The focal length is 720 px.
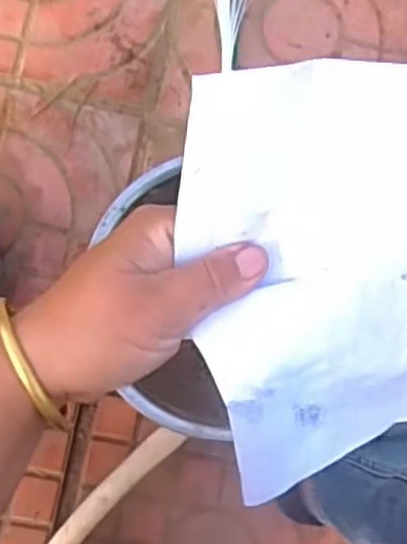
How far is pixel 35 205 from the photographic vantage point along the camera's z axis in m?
0.783

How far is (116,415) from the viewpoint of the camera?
0.766m

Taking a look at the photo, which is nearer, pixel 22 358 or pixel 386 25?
pixel 22 358

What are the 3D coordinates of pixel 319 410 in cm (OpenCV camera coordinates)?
(5.3, 6.3, 32.8)

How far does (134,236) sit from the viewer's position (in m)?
0.316

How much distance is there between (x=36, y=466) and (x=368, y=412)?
491 mm

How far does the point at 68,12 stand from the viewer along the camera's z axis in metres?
0.817

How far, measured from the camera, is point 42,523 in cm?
73.9

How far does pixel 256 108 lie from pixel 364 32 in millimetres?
615

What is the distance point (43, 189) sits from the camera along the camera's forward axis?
0.785 m

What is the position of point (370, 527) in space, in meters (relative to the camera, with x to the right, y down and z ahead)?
(0.140, 0.213, 0.598)

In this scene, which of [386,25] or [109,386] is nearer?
[109,386]

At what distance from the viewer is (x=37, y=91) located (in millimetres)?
796

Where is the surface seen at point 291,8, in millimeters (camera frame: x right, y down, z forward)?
(103, -309, 838)

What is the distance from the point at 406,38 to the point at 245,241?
62.0 centimetres

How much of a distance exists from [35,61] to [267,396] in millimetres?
612

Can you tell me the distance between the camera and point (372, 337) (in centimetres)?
33.0

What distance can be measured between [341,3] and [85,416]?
55.7 centimetres

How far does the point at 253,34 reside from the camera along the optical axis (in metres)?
0.825

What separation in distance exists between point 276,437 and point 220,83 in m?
0.154
